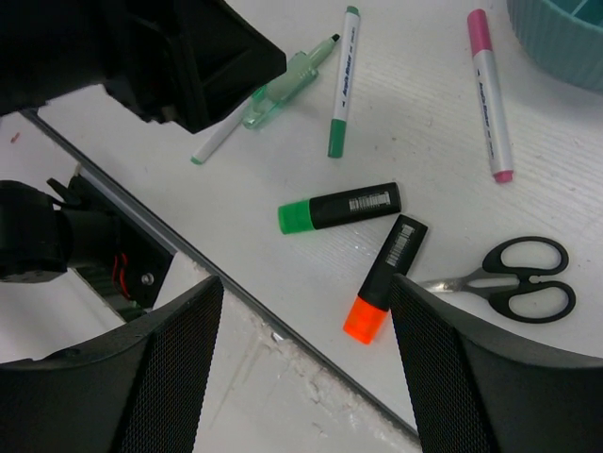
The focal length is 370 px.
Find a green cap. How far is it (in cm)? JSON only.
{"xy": [294, 216], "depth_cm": 31.6}
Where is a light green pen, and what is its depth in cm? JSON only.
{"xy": [273, 96], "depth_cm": 33.1}
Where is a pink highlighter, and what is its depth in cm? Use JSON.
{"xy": [488, 87], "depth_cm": 25.6}
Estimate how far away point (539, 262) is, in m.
0.248
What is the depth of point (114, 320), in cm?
44.6
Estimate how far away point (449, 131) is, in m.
0.274
